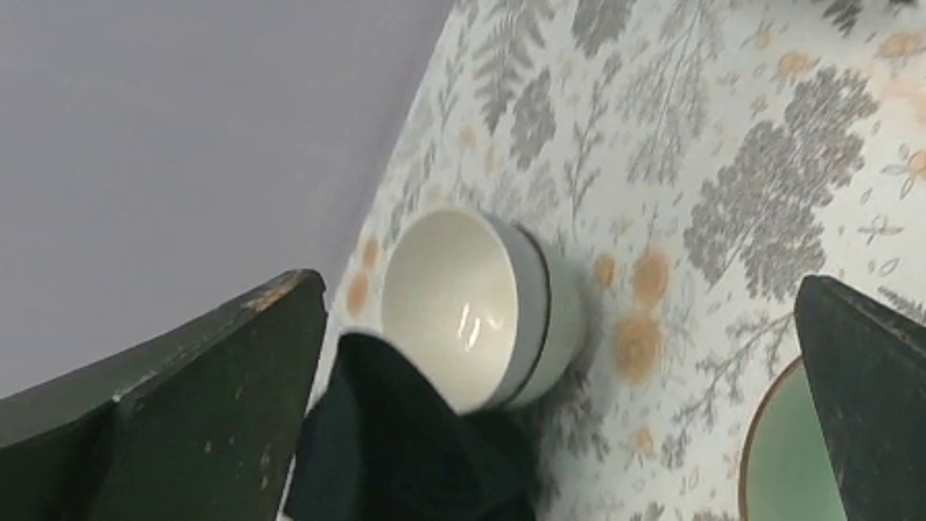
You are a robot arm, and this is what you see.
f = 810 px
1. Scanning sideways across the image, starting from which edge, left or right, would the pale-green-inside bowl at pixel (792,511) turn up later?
left
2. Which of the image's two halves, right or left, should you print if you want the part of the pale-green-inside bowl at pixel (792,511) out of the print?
left
